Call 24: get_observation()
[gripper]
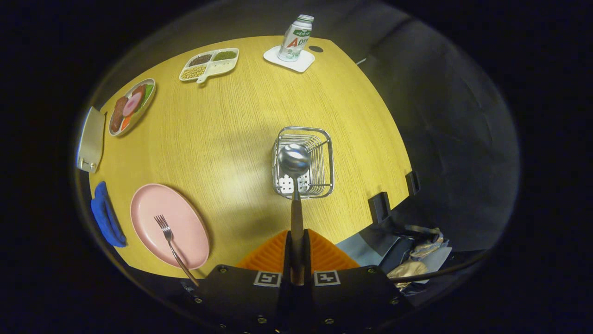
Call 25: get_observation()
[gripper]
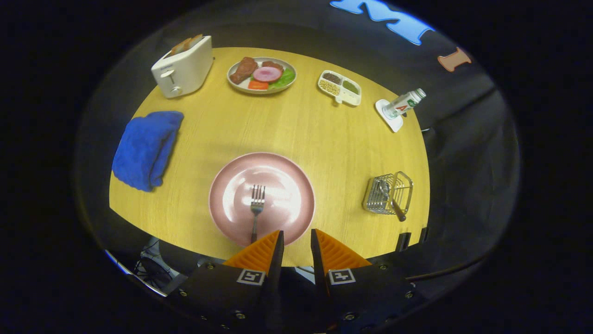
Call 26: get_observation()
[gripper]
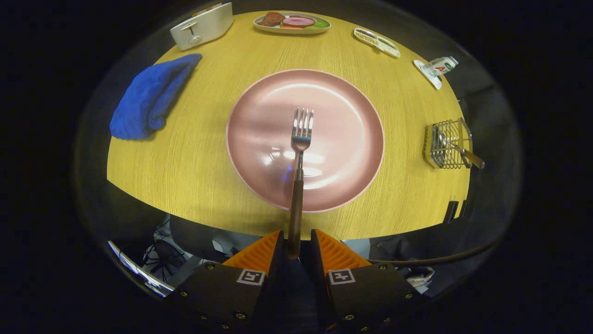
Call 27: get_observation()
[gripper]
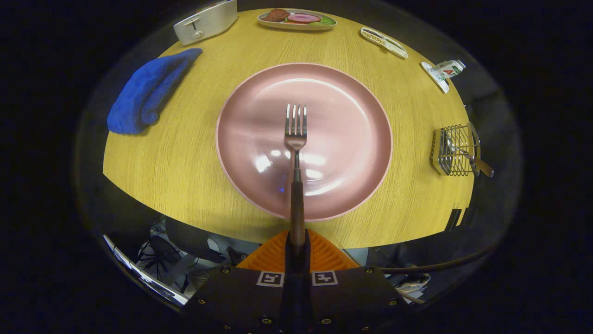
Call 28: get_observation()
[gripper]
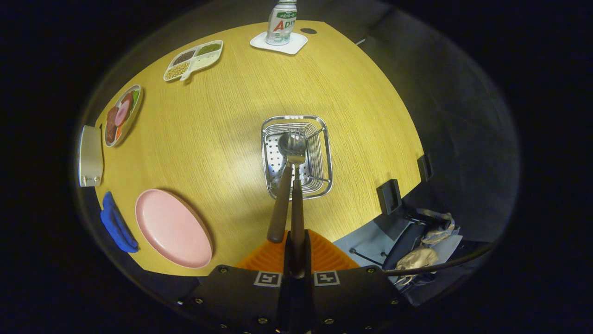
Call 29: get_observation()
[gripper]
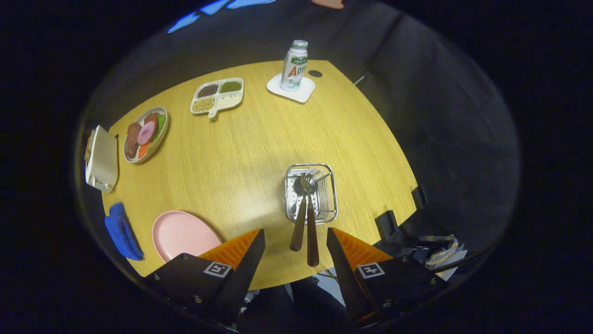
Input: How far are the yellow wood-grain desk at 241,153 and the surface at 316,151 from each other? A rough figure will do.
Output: approx 175 millimetres
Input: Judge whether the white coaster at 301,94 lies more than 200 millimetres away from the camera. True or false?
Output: true
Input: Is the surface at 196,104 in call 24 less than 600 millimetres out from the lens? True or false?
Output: true
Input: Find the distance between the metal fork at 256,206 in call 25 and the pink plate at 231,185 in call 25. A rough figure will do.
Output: Close to 64 millimetres.
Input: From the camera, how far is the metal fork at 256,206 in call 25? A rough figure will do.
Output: Roughly 267 millimetres from the viewpoint.
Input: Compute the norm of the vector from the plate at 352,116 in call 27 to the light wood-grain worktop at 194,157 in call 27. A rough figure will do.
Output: About 199 millimetres.
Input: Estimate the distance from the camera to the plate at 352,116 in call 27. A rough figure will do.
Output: Around 169 millimetres.
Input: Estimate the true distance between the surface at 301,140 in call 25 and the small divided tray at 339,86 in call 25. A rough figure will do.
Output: Close to 292 millimetres.
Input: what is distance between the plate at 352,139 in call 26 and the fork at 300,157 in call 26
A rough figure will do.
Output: About 78 millimetres, straight-line.
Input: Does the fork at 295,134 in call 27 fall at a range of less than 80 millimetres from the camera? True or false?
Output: false
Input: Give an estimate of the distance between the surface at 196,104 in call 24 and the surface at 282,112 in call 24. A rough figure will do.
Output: About 203 millimetres.
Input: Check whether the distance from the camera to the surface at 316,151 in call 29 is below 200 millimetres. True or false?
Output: false
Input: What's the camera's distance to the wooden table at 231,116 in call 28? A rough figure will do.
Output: Roughly 240 millimetres.
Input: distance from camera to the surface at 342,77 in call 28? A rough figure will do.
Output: Looks like 291 millimetres.
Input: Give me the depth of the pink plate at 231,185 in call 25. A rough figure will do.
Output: The camera is 258 millimetres from the pink plate at 231,185 in call 25.
